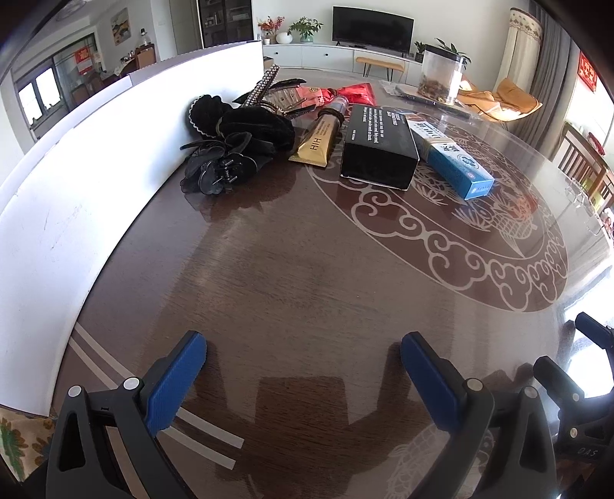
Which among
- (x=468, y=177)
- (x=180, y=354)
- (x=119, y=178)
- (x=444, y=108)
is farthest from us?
(x=444, y=108)

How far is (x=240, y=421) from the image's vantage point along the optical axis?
3.64 inches

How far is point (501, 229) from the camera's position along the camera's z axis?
0.157 meters

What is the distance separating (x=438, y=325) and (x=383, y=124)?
0.169 m

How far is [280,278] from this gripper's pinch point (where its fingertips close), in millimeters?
30

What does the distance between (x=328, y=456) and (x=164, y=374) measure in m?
0.081

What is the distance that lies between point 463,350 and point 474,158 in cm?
25.8

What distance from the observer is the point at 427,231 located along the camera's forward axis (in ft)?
0.499

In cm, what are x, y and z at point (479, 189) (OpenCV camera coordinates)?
(16.1, -6.9, 15.9)

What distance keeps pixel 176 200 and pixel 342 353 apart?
169 millimetres

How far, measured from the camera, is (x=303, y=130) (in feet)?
0.745

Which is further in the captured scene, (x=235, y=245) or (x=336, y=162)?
(x=336, y=162)

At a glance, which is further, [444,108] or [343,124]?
[444,108]

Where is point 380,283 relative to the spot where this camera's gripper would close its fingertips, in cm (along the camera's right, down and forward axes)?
(4.6, -2.4, 0.1)

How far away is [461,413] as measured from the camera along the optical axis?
5.2cm

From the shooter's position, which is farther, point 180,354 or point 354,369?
point 354,369

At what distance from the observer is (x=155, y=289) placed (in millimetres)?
129

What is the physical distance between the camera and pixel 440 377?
0.228 feet

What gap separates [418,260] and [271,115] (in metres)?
0.155

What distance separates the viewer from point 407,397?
3.81 inches

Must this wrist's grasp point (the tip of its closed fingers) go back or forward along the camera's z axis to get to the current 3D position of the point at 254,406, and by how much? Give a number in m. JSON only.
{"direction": "back", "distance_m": 0.034}

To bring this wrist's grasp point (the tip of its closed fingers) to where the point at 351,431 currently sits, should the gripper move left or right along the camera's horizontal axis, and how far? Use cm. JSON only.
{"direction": "right", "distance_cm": 2.4}

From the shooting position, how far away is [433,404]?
0.069m

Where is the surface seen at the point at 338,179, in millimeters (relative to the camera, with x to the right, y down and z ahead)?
(30, -69, 180)

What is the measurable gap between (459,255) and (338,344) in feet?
0.357

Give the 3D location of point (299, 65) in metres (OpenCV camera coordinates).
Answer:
(-0.011, -2.317, 2.011)

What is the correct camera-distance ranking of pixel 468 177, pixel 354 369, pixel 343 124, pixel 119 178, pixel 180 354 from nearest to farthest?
pixel 180 354, pixel 354 369, pixel 119 178, pixel 468 177, pixel 343 124
